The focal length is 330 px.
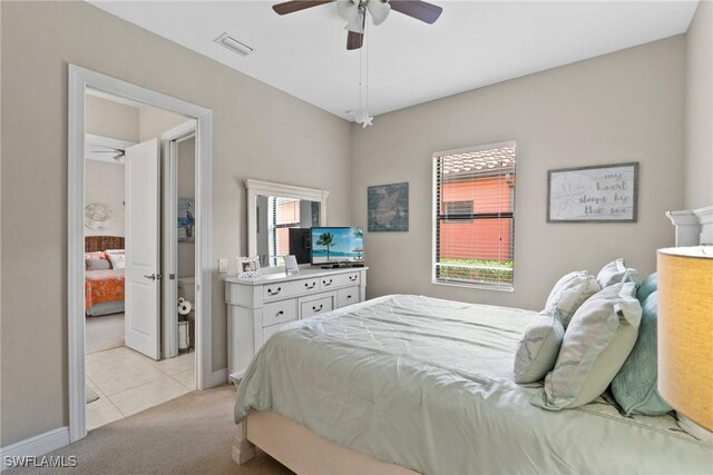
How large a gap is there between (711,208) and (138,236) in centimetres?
450

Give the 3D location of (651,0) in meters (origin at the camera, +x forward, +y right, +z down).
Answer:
(2.15, 1.89, -1.52)

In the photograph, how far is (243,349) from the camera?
9.31ft

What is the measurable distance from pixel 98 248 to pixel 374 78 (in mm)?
6397

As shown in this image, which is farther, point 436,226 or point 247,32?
point 436,226

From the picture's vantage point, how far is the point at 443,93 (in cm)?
356

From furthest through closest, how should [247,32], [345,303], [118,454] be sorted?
[345,303], [247,32], [118,454]

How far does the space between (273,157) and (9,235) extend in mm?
2082

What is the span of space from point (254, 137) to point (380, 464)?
2.90 metres

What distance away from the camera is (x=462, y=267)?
3688mm

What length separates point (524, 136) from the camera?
3184 millimetres

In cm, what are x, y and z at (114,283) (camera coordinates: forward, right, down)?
(535, -387, 73)

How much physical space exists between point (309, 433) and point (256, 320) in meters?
1.32

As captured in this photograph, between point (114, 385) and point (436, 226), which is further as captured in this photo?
point (436, 226)

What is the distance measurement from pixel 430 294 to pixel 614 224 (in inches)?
71.2

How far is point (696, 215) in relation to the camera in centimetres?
185

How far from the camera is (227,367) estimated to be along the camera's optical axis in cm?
299

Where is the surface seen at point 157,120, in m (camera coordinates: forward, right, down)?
(3.79, -2.25, -1.33)

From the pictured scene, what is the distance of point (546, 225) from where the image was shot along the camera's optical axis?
3.10 metres

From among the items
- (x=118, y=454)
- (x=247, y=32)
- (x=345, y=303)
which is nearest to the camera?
(x=118, y=454)

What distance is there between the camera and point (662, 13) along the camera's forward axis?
7.46 ft

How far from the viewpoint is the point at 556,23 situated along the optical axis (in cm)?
239
